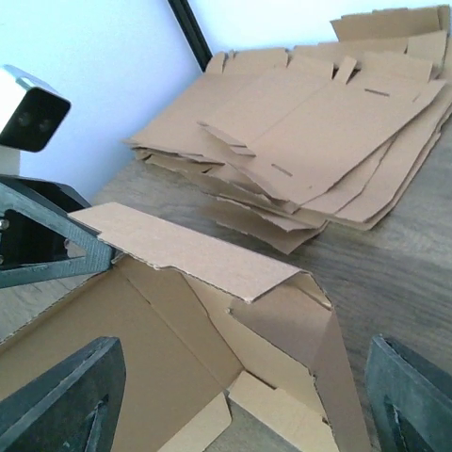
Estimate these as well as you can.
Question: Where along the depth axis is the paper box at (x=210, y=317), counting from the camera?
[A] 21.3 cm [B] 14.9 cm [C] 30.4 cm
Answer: C

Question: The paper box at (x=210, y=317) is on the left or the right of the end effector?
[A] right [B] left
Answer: B

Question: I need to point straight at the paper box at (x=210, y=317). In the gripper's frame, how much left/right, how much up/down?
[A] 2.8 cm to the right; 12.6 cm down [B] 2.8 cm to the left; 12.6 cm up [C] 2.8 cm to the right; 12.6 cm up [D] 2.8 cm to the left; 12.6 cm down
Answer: D

